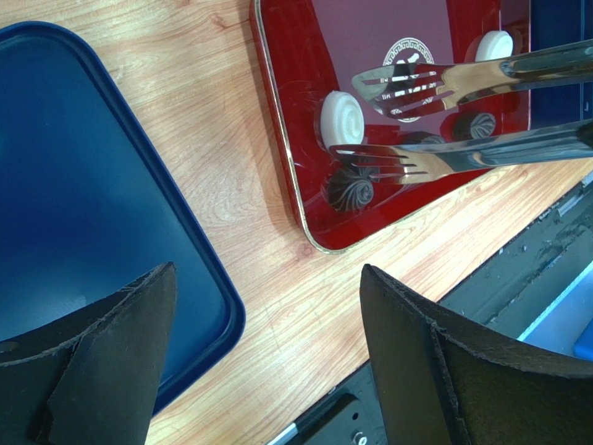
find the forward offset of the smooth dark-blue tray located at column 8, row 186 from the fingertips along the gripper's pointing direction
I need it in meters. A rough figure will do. 0.04 m
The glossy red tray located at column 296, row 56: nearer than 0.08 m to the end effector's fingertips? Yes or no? No
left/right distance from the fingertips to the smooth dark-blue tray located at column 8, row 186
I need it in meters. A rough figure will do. Left by 0.11 m
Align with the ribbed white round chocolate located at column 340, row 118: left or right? Right
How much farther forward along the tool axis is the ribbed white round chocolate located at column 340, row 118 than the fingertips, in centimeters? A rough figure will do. 12 cm
